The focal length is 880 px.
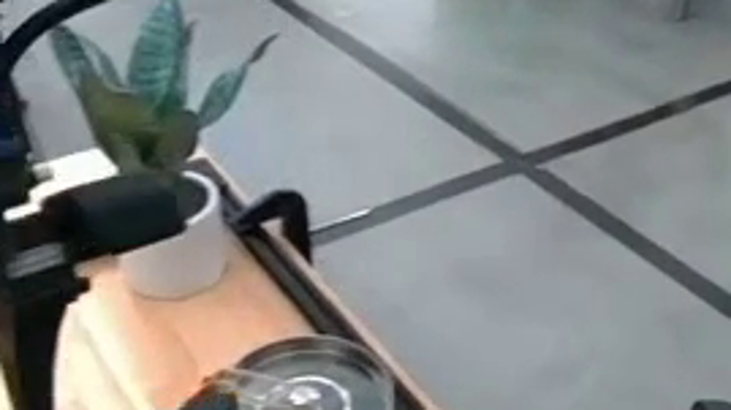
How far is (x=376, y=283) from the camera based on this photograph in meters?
2.10

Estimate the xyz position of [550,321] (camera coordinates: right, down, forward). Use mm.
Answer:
(421, 267, 1977)

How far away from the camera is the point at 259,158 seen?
259.7 centimetres

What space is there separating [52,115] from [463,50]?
1.40 m

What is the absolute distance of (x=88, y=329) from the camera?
73.8 centimetres

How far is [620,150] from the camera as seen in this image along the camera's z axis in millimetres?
2609

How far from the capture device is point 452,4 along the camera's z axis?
350.3cm

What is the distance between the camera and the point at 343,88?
2944 mm

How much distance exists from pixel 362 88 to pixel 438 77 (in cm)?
26.8

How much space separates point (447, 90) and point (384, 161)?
1.560ft

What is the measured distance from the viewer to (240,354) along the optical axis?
2.340 feet

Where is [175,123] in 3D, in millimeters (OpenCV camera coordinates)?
(-147, -62, 698)

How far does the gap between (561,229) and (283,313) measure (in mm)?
1625

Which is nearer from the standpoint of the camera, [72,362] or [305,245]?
[72,362]

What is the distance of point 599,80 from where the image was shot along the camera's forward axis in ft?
9.77

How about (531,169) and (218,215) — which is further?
(531,169)

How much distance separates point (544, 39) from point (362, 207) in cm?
124.8

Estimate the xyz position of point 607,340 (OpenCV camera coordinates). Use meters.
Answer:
(0.537, 0.302, 1.920)

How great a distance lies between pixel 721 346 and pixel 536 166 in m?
0.81

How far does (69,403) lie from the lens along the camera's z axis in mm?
670

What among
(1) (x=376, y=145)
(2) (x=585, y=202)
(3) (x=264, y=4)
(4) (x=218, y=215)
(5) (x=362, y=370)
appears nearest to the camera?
(5) (x=362, y=370)

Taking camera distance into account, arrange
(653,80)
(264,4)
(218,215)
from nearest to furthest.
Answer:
(218,215)
(653,80)
(264,4)

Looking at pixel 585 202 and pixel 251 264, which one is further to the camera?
pixel 585 202
